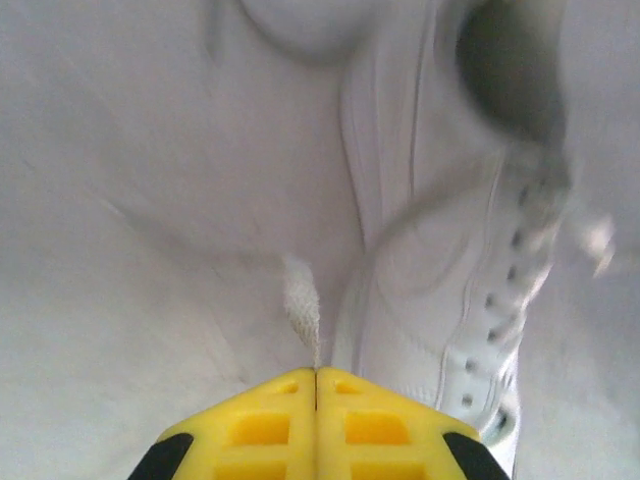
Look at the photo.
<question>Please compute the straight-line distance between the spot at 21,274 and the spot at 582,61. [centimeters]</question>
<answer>Approximately 41.2 centimeters</answer>
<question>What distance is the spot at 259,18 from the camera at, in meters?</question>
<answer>Approximately 0.208 meters</answer>
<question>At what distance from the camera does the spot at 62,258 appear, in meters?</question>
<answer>Approximately 0.169 meters</answer>
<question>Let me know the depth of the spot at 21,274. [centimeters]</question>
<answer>Approximately 16.3 centimeters</answer>
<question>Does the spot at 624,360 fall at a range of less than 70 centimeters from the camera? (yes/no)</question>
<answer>Yes</answer>
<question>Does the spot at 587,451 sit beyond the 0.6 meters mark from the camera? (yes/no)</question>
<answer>No</answer>
